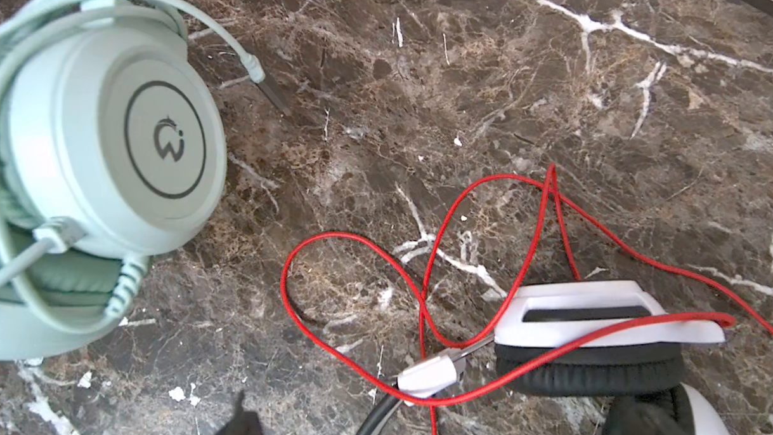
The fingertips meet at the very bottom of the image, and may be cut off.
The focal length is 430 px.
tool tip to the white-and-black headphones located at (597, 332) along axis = 3.4 inches.
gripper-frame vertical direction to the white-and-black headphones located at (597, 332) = Down.
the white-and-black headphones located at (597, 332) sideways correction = Right: 2.9 inches.
